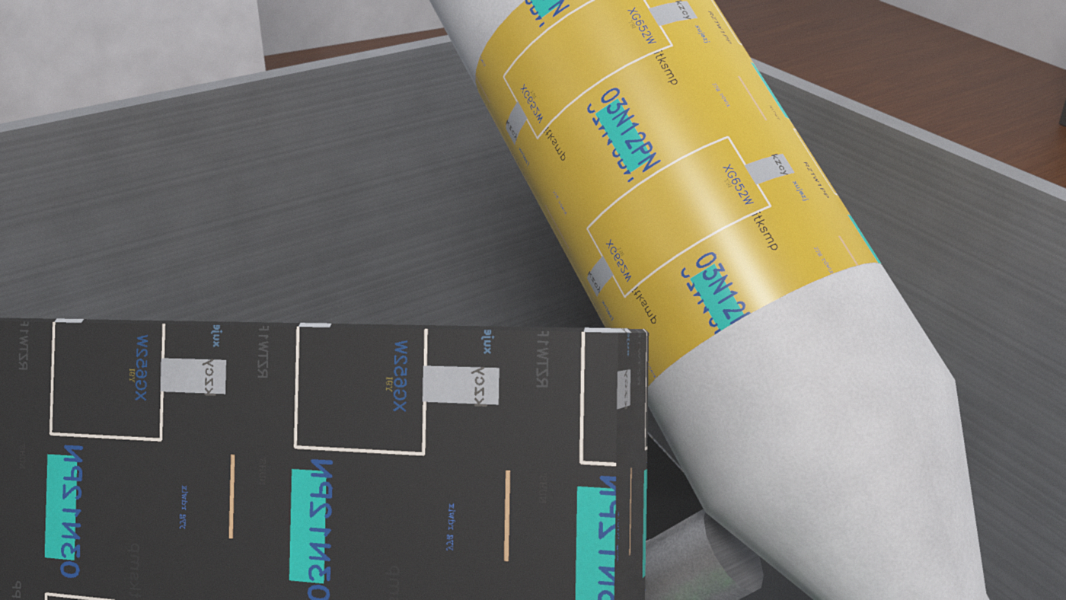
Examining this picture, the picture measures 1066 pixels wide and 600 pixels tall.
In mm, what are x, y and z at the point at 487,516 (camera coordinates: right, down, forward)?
(-9, 45, 224)

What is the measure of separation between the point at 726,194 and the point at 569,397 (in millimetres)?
89

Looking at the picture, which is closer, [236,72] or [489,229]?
[489,229]

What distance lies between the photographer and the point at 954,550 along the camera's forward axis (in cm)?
27.0

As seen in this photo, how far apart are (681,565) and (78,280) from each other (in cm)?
24.3

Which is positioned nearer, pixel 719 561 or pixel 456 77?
pixel 719 561

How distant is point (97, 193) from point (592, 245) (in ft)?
0.640

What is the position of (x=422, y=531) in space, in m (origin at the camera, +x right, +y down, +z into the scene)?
(-0.023, 0.048, 0.228)

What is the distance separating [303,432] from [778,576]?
24.8 centimetres

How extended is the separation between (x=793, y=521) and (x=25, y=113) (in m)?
1.631

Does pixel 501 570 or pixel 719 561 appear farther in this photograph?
pixel 719 561

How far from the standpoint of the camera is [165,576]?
24.6cm

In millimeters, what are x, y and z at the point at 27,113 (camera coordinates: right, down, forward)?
(-760, -281, 1639)

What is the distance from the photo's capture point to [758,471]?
0.271 meters

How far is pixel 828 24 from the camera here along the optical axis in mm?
3005

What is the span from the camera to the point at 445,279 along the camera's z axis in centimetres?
50.0

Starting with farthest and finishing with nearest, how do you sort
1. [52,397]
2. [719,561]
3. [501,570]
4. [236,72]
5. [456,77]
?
[236,72] → [456,77] → [719,561] → [52,397] → [501,570]

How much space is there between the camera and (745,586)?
30.2 centimetres

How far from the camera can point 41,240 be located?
1.267 feet

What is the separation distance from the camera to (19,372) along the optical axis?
259 mm

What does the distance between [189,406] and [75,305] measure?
0.185 meters

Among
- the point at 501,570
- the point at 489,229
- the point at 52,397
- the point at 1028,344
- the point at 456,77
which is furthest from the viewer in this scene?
the point at 489,229

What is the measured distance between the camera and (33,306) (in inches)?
15.56
